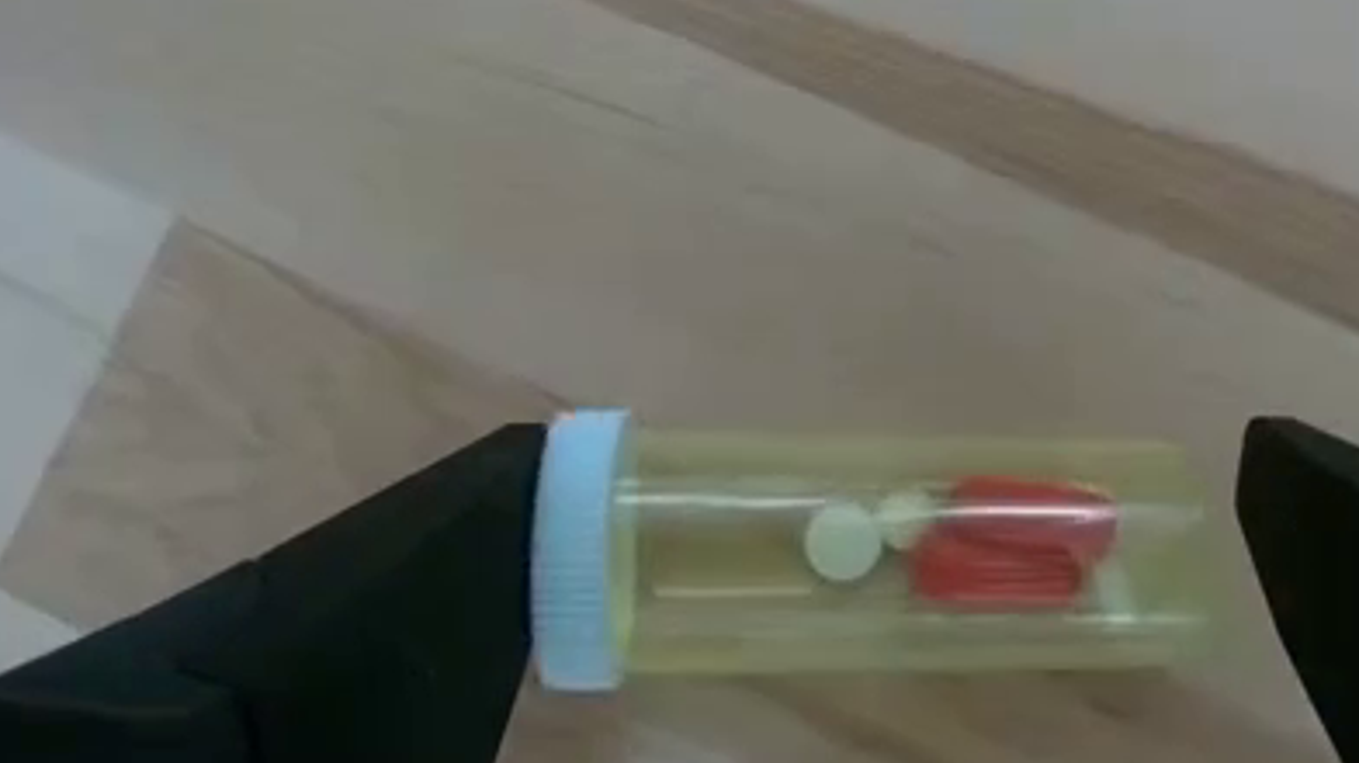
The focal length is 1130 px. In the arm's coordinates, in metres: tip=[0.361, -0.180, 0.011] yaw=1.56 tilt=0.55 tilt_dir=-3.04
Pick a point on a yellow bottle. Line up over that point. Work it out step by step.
Yellow bottle: at (868, 560)
Going straight down, the gripper lands at: (909, 475)
Offset right in the image: about -0.004 m
Offset up in the image: about -0.009 m
Image right, in the arm's axes = (cos(yaw), sin(yaw)) = (cos(1.56), sin(1.56)) = (0.011, 1.000)
Image up, in the arm's axes = (-sin(yaw), cos(yaw)) = (-1.000, 0.011)
Move = offset right * image right + offset up * image up = -0.004 * (0.011, 1.000) + (-0.009) * (-1.000, 0.011) = (0.009, -0.004) m
Target = tip + move = (0.361, -0.180) + (0.009, -0.004) = (0.370, -0.184) m
Distance to move = sqrt(0.009^2 + (-0.004)^2) = 0.010 m
Lined up before the move (within 0.02 m)? 0.010 < 0.02, so yes
